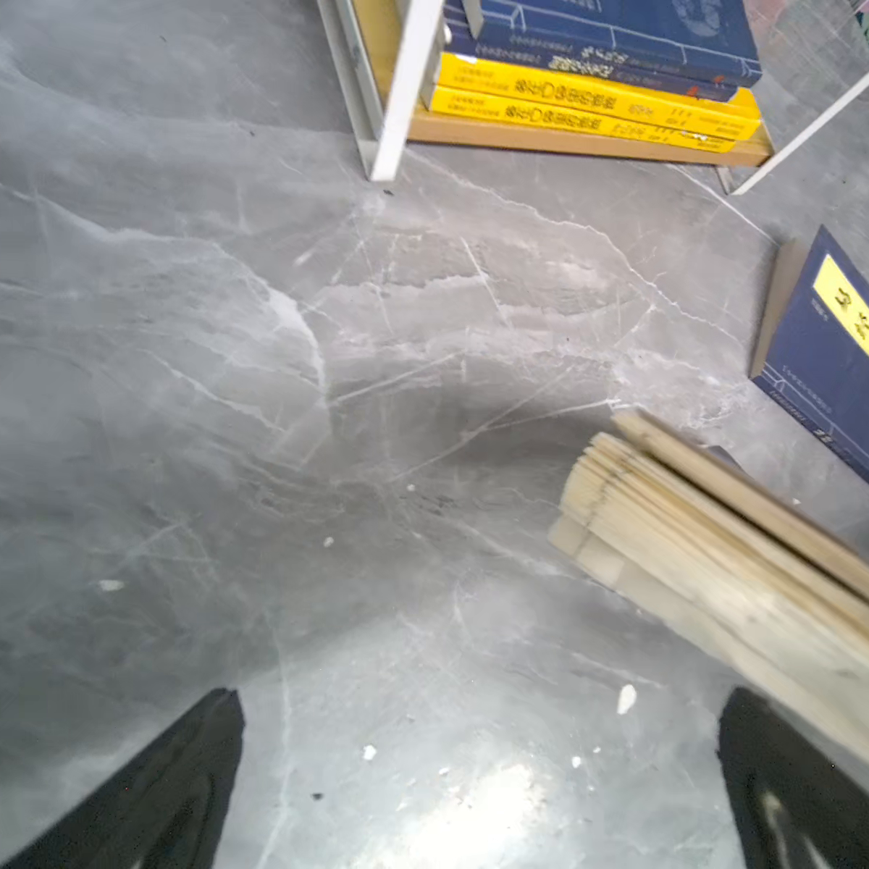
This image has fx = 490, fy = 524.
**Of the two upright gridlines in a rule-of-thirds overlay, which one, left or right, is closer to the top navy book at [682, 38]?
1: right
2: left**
1

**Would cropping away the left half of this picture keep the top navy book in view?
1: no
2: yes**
2

